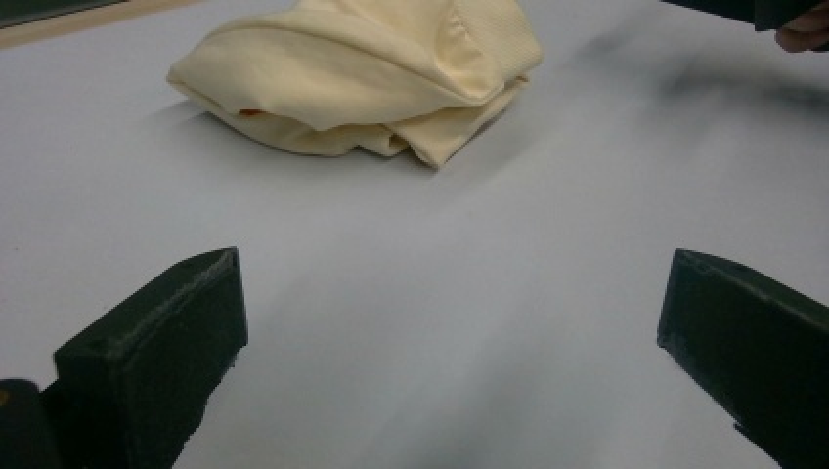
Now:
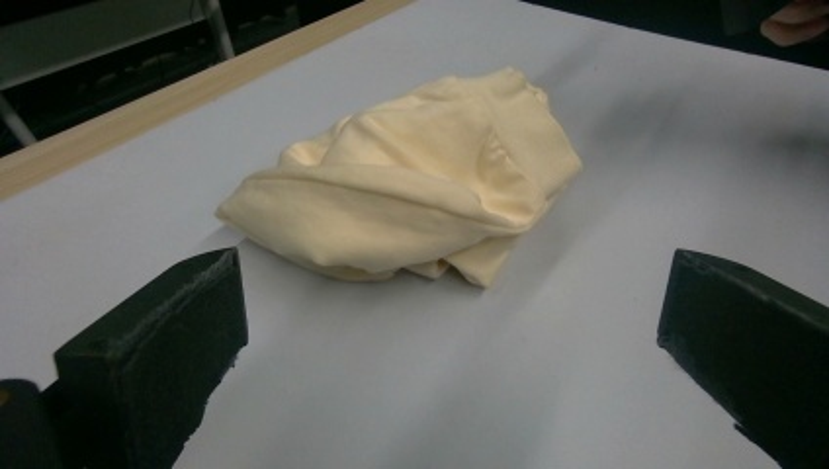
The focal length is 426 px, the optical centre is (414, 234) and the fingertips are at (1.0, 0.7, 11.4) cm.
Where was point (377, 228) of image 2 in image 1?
[325, 77]
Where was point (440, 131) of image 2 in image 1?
[401, 1]
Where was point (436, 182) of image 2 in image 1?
[389, 33]
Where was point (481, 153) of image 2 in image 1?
[441, 28]
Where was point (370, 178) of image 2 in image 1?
[321, 21]
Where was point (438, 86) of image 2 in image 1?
out of view
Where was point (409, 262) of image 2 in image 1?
[358, 119]
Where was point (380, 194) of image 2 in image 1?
[330, 39]
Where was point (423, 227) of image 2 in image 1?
[373, 81]
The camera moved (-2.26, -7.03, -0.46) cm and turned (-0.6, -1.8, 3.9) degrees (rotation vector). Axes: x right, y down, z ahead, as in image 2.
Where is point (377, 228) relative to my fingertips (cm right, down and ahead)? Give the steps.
Match in image 1: (325, 77)
Lens distortion: small
With the camera's turn undone = (325, 77) rotated by (0.6, 1.8, -3.9) degrees = (328, 79)
Parallax in y = 79 - 228 = -149 px
Pixels from centre = 79 - 234 = -155 px
Depth = (focal length · move down - pixels from centre · move ahead) / parallax = (426 · (-7.03) - (-155) · (-0.46)) / (-149) = (-2994.78 - 71.3) / (-149) = -3066.08 / (-149) = 20.6 cm
Right of the camera = (x - centre x) · depth / focal length = (377 - 414) · 20.6 / 426 = -1.8 cm
Down from the camera = (y - centre y) · depth / focal length = (228 - 234) · 20.6 / 426 = -0.3 cm
Offset = (right, down, depth) - fingertips = (-1.8, -0.3, 20.6) - (1.0, 0.7, 11.4) = (-2.8, -1.0, 9.2) cm
If I closed now, would that point be between the fingertips? no
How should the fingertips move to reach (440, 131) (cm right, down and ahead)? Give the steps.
Match in image 1: (401, 1)
Lens distortion: small
With the camera's turn undone = (401, 1) rotated by (0.6, 1.8, -3.9) degrees = (398, -4)
Parallax in y = -4 - 131 = -135 px
Pixels from centre = -4 - 234 = -238 px
Depth = (focal length · move down - pixels from centre · move ahead) / parallax = (426 · (-7.03) - (-238) · (-0.46)) / (-135) = (-2994.78 - 109.48) / (-135) = -3104.26 / (-135) = 23.0 cm
Right of the camera = (x - centre x) · depth / focal length = (440 - 414) · 23.0 / 426 = 1.4 cm
Down from the camera = (y - centre y) · depth / focal length = (131 - 234) · 23.0 / 426 = -5.6 cm
Offset = (right, down, depth) - fingertips = (1.4, -5.6, 23.0) - (1.0, 0.7, 11.4) = (0.4, -6.3, 11.6) cm
If I closed now, would that point be between the fingertips? no
